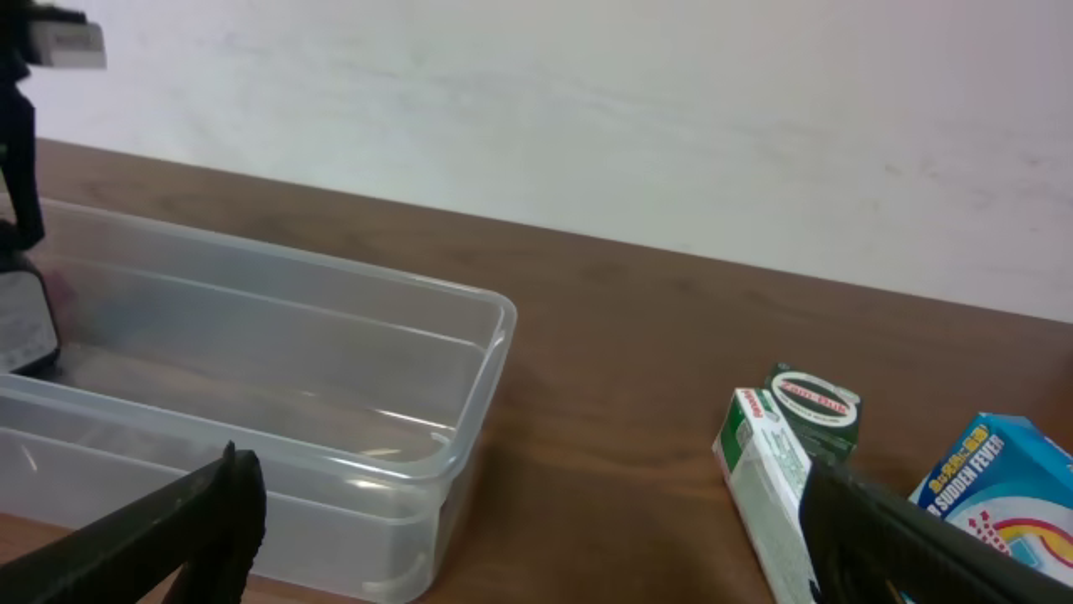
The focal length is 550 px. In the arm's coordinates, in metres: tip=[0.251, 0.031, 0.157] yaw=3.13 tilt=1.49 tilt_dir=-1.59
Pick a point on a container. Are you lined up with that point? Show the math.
Container: pixel (252, 386)
Going straight down, the gripper lands: below the picture
Offset right in the picture ≈ -0.164 m
Offset up in the picture ≈ 0.203 m
Picture right, in the arm's axes = (cos(yaw), sin(yaw)) = (cos(3.13), sin(3.13)) = (-1.000, 0.012)
Picture up, in the arm's axes = (-sin(yaw), cos(yaw)) = (-0.012, -1.000)
Move = offset right × picture right + offset up × picture up = -0.164 × (-1.000, 0.012) + 0.203 × (-0.012, -1.000) = (0.162, -0.205) m
Goal = tip + move = (0.251, 0.031) + (0.162, -0.205) = (0.413, -0.174) m
Length of the move = √(0.162² + (-0.205)²) = 0.261 m
Lined up (within 0.02 m)? 0.261 ≥ 0.02, so no
